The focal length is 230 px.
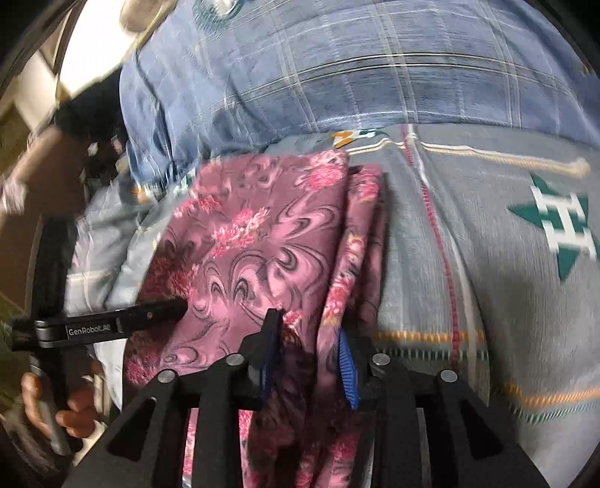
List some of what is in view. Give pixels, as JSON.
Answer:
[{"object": "bedspread", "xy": [506, 281]}, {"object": "garment", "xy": [255, 233]}]

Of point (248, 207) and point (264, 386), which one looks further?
point (248, 207)

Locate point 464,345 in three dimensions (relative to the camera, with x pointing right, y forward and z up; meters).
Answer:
(0.081, 0.090, -0.045)

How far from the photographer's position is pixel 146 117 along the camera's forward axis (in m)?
0.397

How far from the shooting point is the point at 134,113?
0.398 m

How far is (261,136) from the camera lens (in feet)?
1.261

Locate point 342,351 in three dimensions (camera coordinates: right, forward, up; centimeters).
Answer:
(1.5, 8.5, -3.8)

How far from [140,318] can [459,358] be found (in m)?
0.216

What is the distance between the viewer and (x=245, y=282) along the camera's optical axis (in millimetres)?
120

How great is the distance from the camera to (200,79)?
320 millimetres

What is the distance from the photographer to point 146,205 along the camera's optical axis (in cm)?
45.5

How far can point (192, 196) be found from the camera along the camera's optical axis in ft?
0.671

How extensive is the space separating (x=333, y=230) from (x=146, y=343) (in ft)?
0.576

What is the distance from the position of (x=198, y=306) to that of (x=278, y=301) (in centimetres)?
7.4

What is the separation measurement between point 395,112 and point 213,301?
334 millimetres

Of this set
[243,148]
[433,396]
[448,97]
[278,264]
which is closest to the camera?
[433,396]

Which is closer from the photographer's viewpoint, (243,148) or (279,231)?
(279,231)

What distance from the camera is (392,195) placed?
0.168 m
